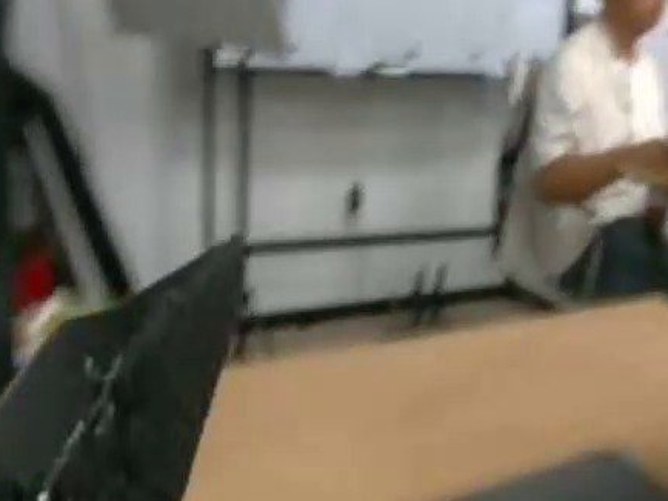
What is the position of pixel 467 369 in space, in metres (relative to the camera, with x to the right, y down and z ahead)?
(0.133, 0.089, 0.726)

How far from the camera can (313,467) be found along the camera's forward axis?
55.6cm

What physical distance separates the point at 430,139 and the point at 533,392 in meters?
2.678

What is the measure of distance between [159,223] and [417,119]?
1117 millimetres

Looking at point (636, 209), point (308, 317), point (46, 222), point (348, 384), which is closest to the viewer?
point (348, 384)

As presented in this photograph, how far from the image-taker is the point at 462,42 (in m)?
3.092

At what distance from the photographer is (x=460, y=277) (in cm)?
342.0

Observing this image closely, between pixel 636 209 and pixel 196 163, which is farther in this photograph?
pixel 196 163

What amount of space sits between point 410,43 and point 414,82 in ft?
0.831

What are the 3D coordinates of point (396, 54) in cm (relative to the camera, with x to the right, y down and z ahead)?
(25.7, -58.0, 297.4)

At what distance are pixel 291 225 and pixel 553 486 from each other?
2.609m

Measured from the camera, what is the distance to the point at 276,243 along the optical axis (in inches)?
120.57

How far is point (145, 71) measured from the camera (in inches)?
111.54

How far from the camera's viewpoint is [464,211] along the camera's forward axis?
11.392ft

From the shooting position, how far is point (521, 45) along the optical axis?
320.6 centimetres

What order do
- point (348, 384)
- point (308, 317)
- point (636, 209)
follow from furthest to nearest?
point (308, 317)
point (636, 209)
point (348, 384)

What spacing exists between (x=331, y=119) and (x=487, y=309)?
3.186ft

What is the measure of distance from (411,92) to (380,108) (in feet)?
0.511

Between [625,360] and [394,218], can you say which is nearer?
[625,360]

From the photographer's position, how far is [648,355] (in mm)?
787

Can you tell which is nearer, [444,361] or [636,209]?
[444,361]

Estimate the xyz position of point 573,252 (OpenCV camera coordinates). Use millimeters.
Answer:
(677, 4, 2030)

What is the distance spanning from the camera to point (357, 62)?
114.59 inches
